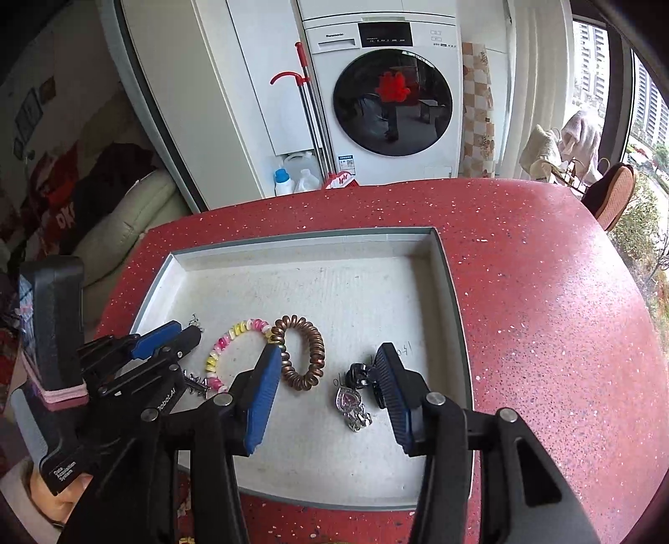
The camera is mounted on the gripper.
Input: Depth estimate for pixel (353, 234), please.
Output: 22.9 cm
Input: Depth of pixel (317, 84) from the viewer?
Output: 77.9 cm
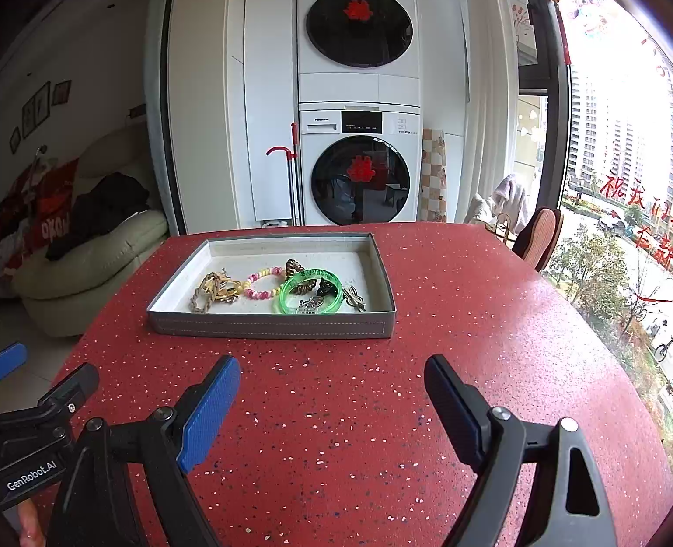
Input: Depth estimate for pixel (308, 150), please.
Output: 119.3 cm
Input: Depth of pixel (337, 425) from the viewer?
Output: 19.4 cm
